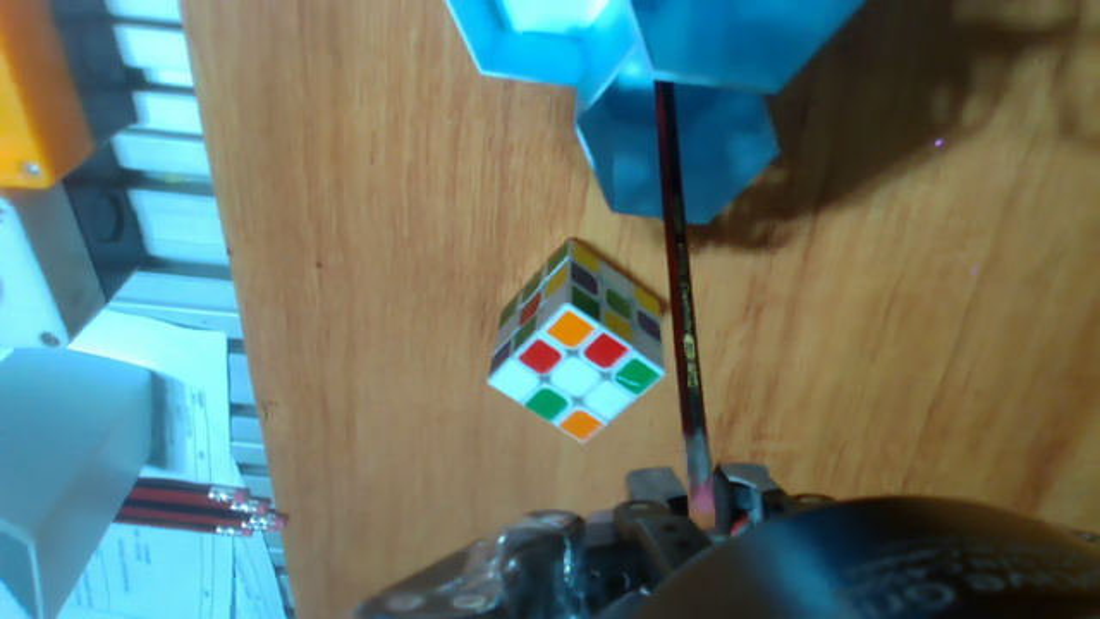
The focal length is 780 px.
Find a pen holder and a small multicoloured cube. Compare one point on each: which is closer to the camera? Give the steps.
Pen holder: pixel (74, 396), depth ≈ 38.3 cm
Small multicoloured cube: pixel (574, 368), depth ≈ 32.6 cm
Comparison: 32.6 < 38.3
Closer: small multicoloured cube
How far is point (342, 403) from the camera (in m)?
0.418
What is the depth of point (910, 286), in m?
0.360
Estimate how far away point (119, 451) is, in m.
0.394
